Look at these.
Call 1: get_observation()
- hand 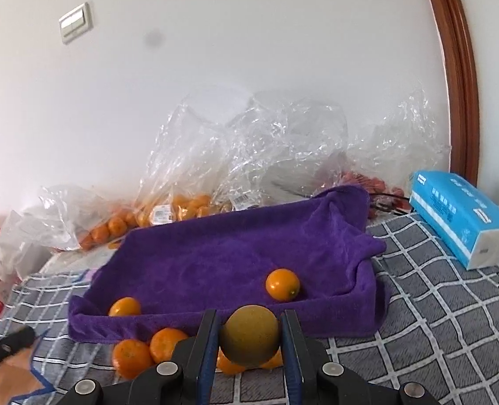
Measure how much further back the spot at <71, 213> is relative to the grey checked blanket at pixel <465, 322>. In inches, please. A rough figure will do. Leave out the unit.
10
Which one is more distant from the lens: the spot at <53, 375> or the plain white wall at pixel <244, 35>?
plain white wall at pixel <244, 35>
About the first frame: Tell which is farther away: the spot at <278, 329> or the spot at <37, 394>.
spot at <37, 394>
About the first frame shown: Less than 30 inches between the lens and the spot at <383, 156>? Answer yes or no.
Yes
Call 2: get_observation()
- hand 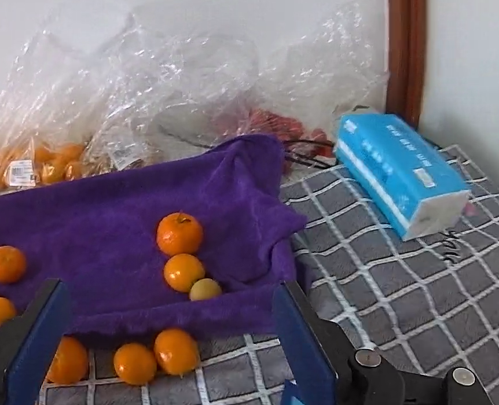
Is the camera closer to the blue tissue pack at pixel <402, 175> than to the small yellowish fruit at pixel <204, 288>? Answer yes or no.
No
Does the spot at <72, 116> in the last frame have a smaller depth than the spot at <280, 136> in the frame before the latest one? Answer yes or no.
No
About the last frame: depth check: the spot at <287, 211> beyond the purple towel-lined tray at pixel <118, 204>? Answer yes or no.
No
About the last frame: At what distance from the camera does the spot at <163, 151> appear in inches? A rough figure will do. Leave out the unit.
17
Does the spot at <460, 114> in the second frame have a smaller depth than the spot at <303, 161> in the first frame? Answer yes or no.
No
